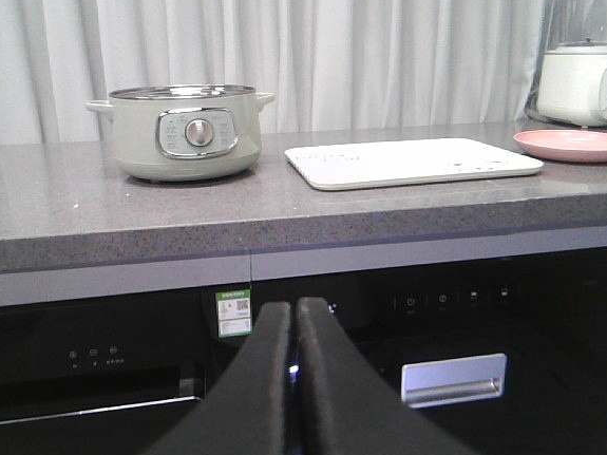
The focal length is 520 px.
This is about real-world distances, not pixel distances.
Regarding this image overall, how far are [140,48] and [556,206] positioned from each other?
35.75 inches

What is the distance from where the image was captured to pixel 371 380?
8.5 cm

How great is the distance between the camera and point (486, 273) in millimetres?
753

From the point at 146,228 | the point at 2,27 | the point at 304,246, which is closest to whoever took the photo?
the point at 146,228

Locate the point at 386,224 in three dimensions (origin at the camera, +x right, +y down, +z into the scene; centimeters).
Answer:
(10.8, -0.4, 67.9)

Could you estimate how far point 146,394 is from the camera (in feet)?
2.282

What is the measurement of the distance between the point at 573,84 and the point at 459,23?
0.297m

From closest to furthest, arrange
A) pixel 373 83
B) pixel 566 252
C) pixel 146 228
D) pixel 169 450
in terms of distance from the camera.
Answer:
pixel 169 450 < pixel 146 228 < pixel 566 252 < pixel 373 83

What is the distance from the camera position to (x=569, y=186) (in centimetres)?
76.5

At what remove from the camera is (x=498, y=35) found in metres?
1.266

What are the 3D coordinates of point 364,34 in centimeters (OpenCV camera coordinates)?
(14.5, -45.9, 123.0)

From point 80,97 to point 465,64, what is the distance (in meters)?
0.920

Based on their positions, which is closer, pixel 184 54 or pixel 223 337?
pixel 223 337

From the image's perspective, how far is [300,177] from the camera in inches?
32.73

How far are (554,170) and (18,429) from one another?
0.854 meters

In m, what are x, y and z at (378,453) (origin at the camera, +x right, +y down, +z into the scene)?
(0.009, 0.027, 0.064)

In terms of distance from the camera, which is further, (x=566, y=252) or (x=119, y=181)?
(x=119, y=181)

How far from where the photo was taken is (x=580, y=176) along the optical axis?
0.808m

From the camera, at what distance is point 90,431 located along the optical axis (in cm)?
69.9

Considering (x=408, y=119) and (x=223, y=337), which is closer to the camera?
(x=223, y=337)

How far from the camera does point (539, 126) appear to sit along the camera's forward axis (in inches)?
49.69

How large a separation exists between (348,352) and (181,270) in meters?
0.587
